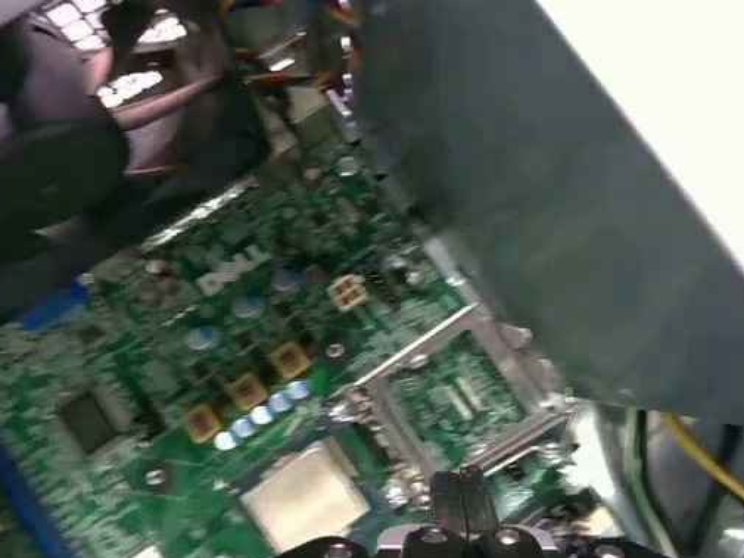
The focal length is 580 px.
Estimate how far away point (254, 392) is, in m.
0.20
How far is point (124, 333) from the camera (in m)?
0.21
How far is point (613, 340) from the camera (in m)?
0.14
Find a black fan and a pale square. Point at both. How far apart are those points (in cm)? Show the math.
Black fan: at (55, 127), depth ≈ 10.8 cm
Pale square: at (307, 496), depth ≈ 20.1 cm
Gap in the image plane ≈ 11.0 cm
Depth gap = 20.1 − 10.8 = 9.3 cm
Distance = √(gap in the image plane² + depth gap²) = √(11.0² + 9.3²) = 14.4 cm
